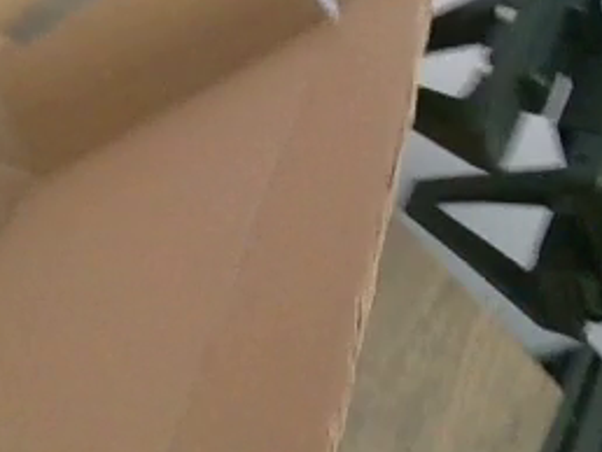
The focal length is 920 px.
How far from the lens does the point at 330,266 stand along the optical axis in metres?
0.202

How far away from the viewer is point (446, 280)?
0.640 metres

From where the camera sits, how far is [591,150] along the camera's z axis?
268mm

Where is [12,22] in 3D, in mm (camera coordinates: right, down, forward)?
(-167, -118, 514)

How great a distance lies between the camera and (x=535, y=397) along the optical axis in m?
0.623

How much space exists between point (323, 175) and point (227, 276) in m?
0.037

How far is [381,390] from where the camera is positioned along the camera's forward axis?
53.7cm

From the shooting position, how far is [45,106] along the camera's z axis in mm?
443

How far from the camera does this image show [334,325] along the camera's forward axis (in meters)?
0.183

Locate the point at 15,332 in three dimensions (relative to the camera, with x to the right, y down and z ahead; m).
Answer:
(-0.103, 0.038, 0.324)

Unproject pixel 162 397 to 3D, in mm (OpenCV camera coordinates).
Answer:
(-34, 42, 224)

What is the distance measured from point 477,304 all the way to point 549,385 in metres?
0.072

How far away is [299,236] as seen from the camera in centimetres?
22.7

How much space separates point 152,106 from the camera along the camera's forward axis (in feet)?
1.325

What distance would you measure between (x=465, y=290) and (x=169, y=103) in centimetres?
31.4
